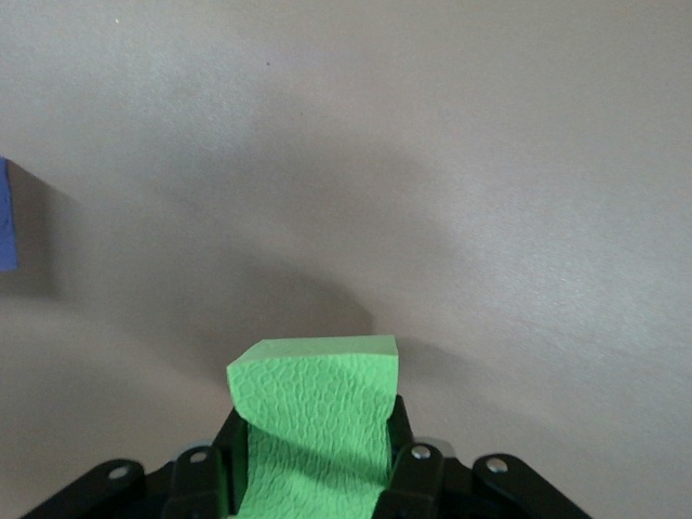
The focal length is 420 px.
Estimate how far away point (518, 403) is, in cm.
21.0
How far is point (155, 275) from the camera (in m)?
0.225
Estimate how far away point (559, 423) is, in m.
0.209
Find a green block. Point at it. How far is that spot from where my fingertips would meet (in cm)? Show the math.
Where the fingertips would meet: at (320, 413), depth ≈ 16.4 cm
Green block: at (314, 399), depth ≈ 13.3 cm
Forward = object depth − fingertip depth = 13.3 − 16.4 = -3.1 cm
Right of the fingertips ≈ 0.0 cm
Down from the fingertips ≈ -1.6 cm
Straight-line distance = √(forward² + right² + down²) = √((-3.1)² + 0.0² + (-1.6)²) = 3.5 cm
